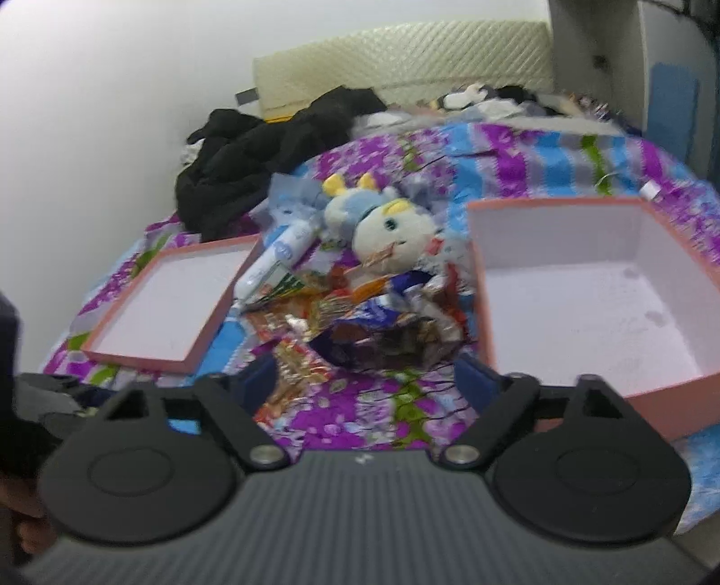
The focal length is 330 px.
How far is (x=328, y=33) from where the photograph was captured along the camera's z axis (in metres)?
1.61

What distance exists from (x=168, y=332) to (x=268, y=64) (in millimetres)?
1855

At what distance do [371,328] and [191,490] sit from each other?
327 millimetres

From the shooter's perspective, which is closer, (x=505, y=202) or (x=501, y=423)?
(x=501, y=423)

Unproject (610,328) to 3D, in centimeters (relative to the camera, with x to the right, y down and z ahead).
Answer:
(32.6, 6.8, 35.3)

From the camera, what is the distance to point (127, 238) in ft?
4.29

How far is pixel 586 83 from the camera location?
148.8cm

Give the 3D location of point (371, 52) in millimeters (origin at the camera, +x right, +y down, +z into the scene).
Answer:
(36, -1300, 1619)

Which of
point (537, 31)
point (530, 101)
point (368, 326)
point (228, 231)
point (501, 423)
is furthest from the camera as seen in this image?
point (537, 31)

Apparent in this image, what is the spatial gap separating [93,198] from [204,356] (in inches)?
48.47

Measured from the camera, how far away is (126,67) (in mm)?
1149

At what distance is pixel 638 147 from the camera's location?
60.0 centimetres

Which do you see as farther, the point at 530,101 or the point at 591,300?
the point at 530,101

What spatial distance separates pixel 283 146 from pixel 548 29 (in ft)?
5.91

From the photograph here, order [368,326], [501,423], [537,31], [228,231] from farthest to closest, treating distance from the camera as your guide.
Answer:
[537,31] > [228,231] > [368,326] > [501,423]

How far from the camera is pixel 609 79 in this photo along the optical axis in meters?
1.38

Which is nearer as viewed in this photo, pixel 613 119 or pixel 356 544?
pixel 356 544

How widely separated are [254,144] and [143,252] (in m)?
0.44

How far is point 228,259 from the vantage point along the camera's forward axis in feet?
2.25

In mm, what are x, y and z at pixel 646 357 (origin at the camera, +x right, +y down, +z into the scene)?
(351, 100, 298)

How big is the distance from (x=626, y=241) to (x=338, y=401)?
1.660 feet

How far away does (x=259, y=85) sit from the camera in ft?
5.83

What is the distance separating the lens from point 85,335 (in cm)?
53.1
